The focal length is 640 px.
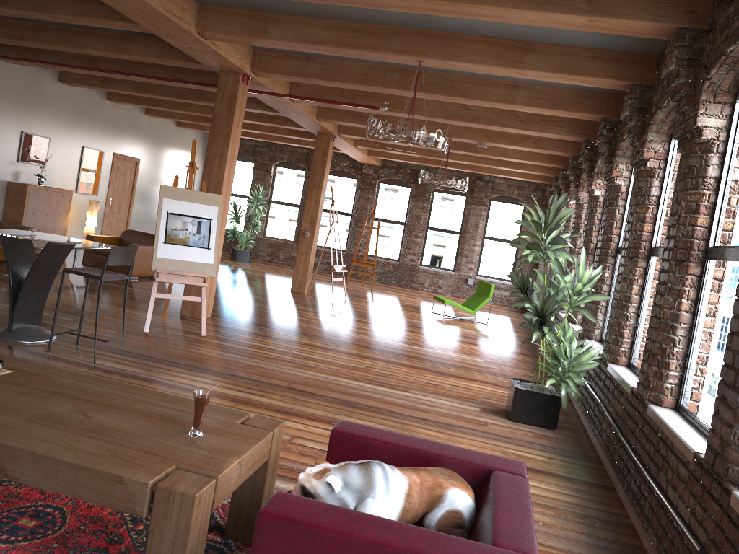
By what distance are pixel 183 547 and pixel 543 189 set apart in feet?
49.3

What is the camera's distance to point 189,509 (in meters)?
2.08

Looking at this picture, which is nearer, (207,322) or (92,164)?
(207,322)

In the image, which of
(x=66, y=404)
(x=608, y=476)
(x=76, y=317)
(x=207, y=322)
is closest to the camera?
(x=66, y=404)

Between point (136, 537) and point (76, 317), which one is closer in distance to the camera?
point (136, 537)

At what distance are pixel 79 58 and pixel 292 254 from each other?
27.7 feet

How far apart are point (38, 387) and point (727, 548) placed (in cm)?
300

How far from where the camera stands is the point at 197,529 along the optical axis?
2131 millimetres

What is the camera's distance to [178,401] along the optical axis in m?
2.98

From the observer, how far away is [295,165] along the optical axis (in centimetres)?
1749

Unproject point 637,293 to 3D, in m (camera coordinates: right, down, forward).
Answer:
(2.29, 0.39, 5.46)

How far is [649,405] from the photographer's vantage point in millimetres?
4062

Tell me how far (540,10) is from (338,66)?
12.0 ft

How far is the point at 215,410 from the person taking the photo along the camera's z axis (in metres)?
2.94

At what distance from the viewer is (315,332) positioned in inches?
332

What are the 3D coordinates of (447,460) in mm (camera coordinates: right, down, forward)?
(330, 906, 2717)

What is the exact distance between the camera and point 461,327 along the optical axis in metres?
11.3

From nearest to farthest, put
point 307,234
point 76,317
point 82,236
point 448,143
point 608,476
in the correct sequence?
point 608,476 → point 448,143 → point 76,317 → point 307,234 → point 82,236

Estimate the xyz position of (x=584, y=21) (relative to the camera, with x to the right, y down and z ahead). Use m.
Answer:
(1.46, -1.54, 4.34)

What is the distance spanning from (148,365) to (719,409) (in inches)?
172

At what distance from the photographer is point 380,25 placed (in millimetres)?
6006

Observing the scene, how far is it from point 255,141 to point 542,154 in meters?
8.78

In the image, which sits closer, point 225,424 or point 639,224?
point 225,424
